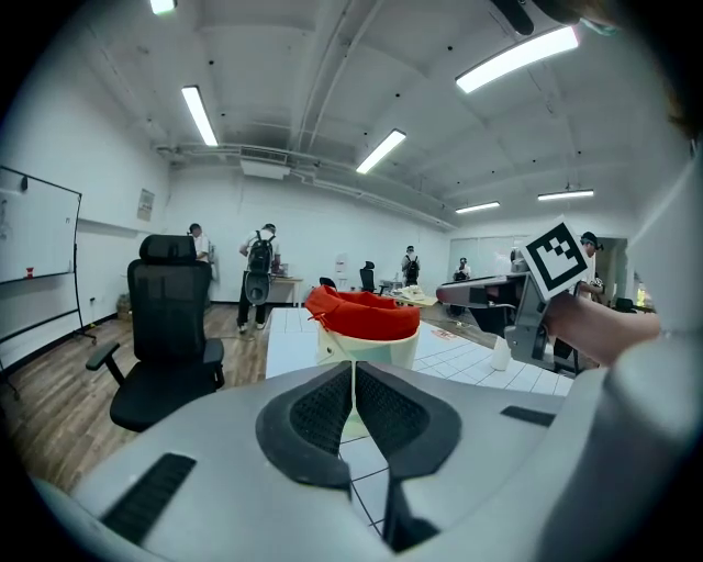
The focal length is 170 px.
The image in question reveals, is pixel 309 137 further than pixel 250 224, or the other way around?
pixel 250 224

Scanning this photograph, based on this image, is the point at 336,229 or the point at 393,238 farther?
the point at 393,238

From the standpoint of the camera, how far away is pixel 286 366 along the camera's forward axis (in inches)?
16.09

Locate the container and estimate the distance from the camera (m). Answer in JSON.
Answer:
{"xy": [368, 329], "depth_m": 0.212}

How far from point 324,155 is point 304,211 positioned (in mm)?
1358

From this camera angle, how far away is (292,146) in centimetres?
270.6

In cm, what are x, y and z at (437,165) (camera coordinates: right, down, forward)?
(202.7, -278.8, 324.6)

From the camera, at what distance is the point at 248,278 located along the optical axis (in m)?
1.965

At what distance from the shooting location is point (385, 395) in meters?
0.076

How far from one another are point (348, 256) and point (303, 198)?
5.732 ft

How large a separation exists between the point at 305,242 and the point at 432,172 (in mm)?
3614

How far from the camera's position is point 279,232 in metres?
3.384

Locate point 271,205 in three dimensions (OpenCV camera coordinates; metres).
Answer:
(-1.784, -1.670, 3.267)

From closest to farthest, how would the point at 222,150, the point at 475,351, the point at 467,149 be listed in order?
the point at 475,351 → the point at 222,150 → the point at 467,149

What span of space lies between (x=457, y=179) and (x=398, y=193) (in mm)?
1653

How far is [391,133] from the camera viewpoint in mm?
1735

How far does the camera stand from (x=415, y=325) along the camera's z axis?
0.865ft

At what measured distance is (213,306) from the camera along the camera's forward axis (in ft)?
9.307
